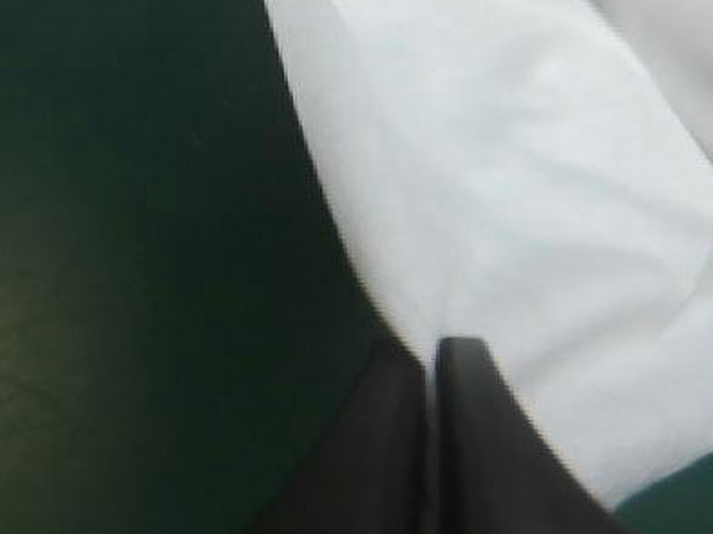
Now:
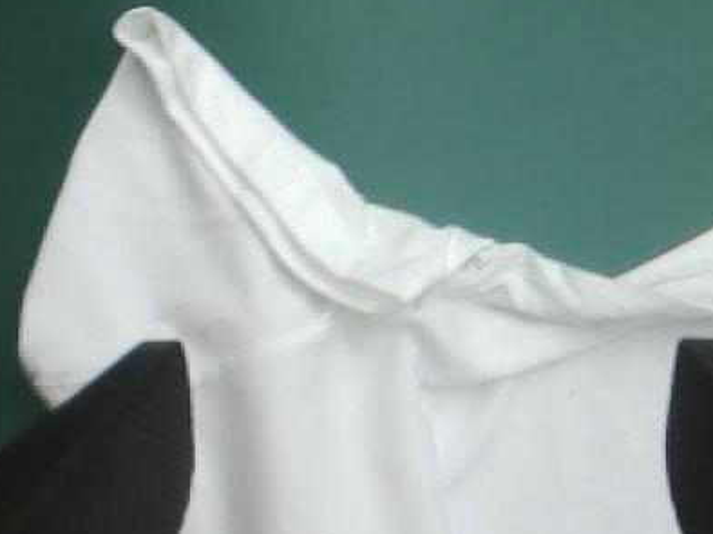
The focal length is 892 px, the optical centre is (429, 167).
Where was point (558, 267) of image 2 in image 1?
out of view
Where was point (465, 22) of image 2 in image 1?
out of view
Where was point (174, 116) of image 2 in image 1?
out of view
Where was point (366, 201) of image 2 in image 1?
out of view
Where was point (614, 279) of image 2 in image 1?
out of view
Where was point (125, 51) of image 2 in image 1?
out of view
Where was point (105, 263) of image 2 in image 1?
out of view
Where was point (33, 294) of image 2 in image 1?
out of view
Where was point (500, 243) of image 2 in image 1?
out of view
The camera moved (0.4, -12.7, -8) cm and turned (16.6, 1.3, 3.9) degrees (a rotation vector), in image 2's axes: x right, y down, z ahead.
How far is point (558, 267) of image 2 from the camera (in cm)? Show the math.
Same point in image 1: out of view, so can't triangulate
Estimated depth ≈ 37.2 cm
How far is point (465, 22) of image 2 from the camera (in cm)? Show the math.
Same point in image 1: out of view, so can't triangulate
Estimated depth ≈ 40.5 cm
